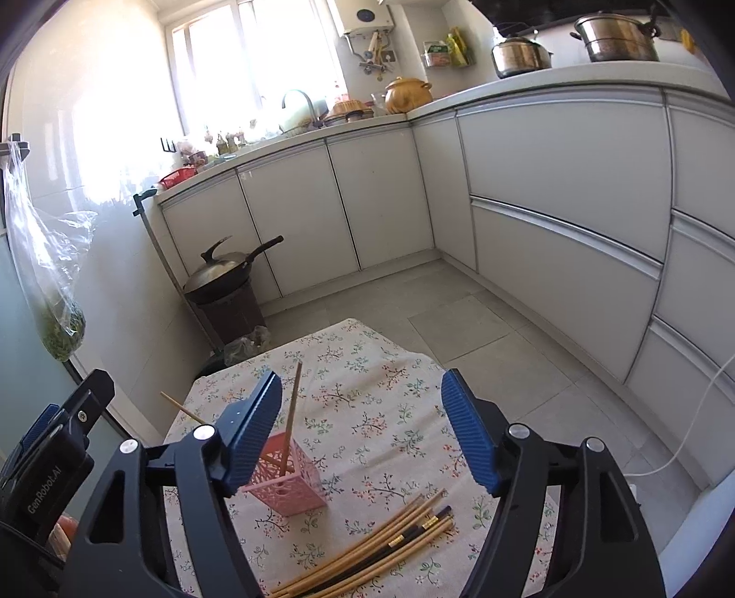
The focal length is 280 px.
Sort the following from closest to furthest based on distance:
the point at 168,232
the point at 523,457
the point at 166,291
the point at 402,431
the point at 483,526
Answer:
the point at 523,457, the point at 483,526, the point at 402,431, the point at 166,291, the point at 168,232

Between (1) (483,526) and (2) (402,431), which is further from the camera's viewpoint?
(2) (402,431)

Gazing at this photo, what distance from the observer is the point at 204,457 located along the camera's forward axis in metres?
0.064

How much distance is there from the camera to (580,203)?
0.467m

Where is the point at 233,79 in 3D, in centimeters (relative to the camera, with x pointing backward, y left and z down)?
(-126.1, 84.0, -145.7)

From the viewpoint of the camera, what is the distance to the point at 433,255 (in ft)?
4.750

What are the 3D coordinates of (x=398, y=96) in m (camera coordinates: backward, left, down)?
(-1.003, -0.160, -0.917)

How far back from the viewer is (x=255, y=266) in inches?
48.94

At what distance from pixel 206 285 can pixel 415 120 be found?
1.099m

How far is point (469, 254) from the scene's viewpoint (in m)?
1.098

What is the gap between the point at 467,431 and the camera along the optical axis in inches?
3.37

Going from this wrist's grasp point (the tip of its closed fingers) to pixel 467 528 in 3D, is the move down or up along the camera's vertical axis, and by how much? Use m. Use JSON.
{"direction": "down", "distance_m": 0.227}

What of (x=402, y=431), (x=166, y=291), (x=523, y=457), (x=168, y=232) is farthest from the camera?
(x=168, y=232)

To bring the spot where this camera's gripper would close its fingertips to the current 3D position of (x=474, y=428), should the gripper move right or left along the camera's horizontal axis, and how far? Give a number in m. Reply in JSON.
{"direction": "right", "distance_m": 0.036}

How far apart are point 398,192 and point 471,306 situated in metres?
0.619

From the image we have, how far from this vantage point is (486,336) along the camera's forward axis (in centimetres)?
89.1

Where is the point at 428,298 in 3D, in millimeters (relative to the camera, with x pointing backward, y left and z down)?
(-1189, -280, -25)

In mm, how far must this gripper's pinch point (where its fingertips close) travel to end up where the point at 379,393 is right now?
364

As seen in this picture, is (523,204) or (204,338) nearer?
(523,204)

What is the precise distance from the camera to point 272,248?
122.8 cm

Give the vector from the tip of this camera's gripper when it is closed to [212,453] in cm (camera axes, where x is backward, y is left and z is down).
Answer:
(6.1, 4.7, 0.9)

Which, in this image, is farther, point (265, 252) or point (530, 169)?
point (265, 252)

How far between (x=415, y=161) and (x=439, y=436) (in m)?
1.196

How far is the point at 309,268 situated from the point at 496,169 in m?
0.920

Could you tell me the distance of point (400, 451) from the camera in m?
0.361

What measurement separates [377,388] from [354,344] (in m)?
0.138
